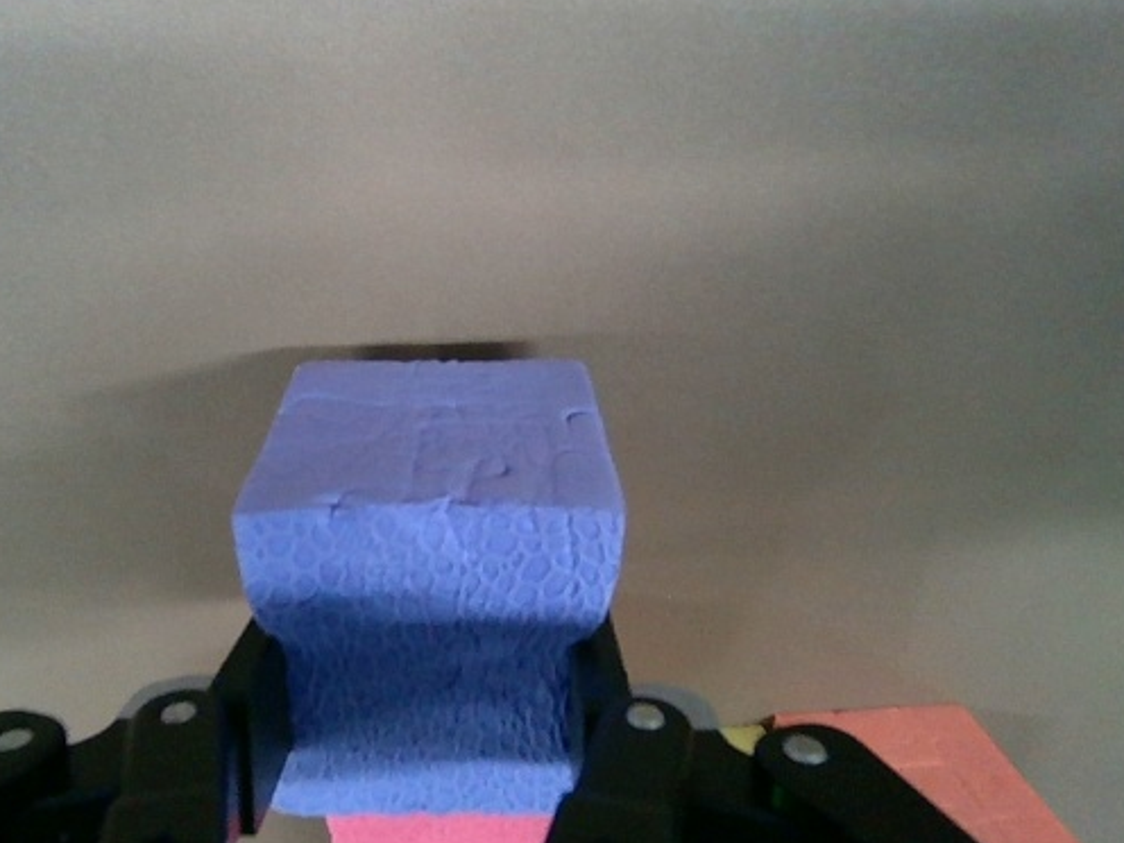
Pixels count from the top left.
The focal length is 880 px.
Let's figure out how wide the pebbly-skinned purple foam cube is. Tell me briefly.
The true width of the pebbly-skinned purple foam cube is 5.5 centimeters.
How long is the pebbly-skinned purple foam cube from one end to the other? Tell me briefly.
The actual length of the pebbly-skinned purple foam cube is close to 7.8 centimeters.
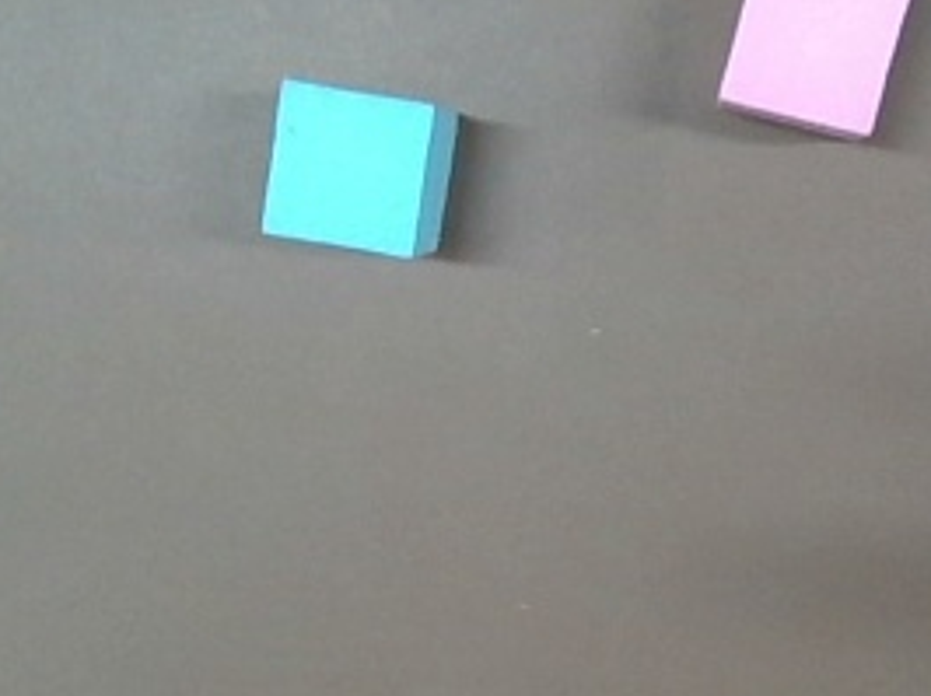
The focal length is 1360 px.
Let's figure out how wide the light blue block at pixel <362, 162> is. Tell me briefly.
The true width of the light blue block at pixel <362, 162> is 6.6 centimeters.
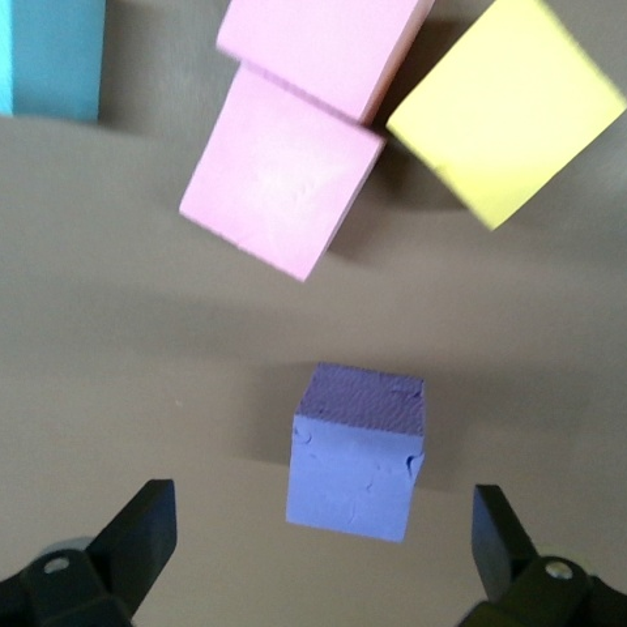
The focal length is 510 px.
Let's figure out how wide the pink block at pixel <284, 166> is. Tell me briefly.
The true width of the pink block at pixel <284, 166> is 5.9 centimeters.
